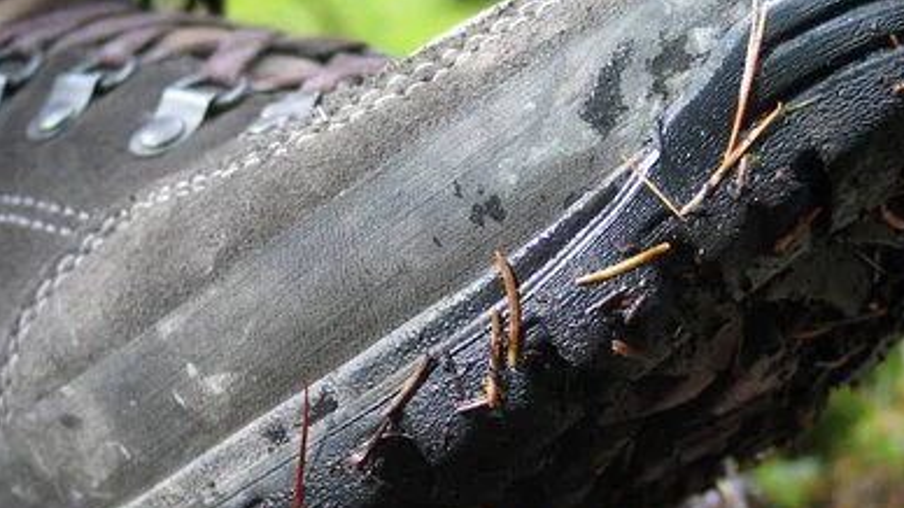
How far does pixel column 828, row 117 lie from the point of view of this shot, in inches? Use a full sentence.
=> In this image, the depth of pixel column 828, row 117 is roughly 11.7 in.
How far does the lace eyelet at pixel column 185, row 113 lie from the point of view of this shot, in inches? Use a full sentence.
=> In this image, the depth of the lace eyelet at pixel column 185, row 113 is roughly 14.7 in.
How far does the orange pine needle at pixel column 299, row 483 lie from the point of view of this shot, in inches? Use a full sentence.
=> In this image, the depth of the orange pine needle at pixel column 299, row 483 is roughly 12.7 in.
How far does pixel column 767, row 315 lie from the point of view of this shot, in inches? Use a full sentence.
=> In this image, the depth of pixel column 767, row 315 is roughly 12.5 in.
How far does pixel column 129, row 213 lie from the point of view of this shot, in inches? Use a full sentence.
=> In this image, the depth of pixel column 129, row 213 is roughly 14.2 in.
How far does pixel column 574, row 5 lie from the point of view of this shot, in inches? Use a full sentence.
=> In this image, the depth of pixel column 574, row 5 is roughly 12.6 in.
